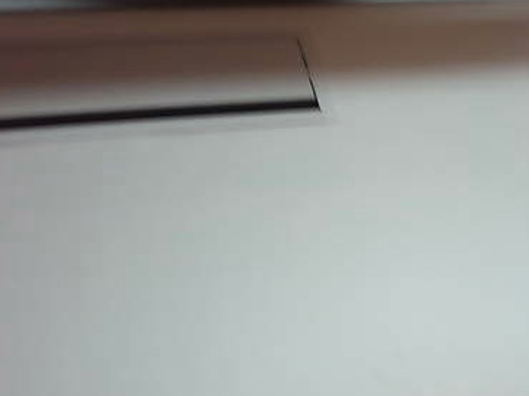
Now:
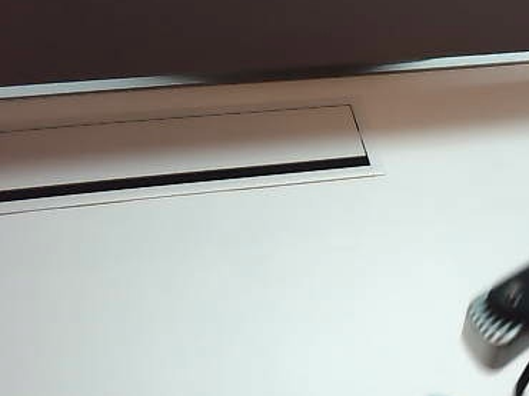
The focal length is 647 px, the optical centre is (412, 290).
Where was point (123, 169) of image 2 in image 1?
[15, 106]
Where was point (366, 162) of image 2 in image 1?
[316, 106]
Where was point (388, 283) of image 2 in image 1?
[339, 252]
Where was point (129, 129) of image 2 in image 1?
[25, 58]
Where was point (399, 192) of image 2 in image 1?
[354, 143]
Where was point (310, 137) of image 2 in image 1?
[249, 76]
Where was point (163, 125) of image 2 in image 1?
[68, 54]
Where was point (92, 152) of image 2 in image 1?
out of view
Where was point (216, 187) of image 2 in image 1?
[131, 131]
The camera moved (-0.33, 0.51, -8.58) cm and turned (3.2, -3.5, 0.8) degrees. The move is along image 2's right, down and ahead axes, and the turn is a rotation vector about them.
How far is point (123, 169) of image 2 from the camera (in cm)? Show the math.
Same point in image 1: (15, 106)
Lens distortion: small
Without the rotation = (15, 106) rotated by (-3.2, 3.5, -0.8) degrees = (70, 155)
Parallax in x = 70 - 123 = -53 px
Pixels from centre = 70 - 412 = -342 px
Depth = (focal length * move right - pixels from centre * move ahead) / parallax = (647 * (-0.33) - (-342) * (-8.58)) / (-53) = (-213.51 - 2934.36) / (-53) = -3147.87 / (-53) = 59.4 cm
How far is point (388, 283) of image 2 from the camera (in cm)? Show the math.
Same point in image 1: (339, 252)
Lens distortion: small
Without the rotation = (339, 252) rotated by (-3.2, 3.5, -0.8) degrees = (379, 289)
Parallax in x = 379 - 388 = -9 px, too small to triangulate
Estimated depth ≈ 55.0 cm
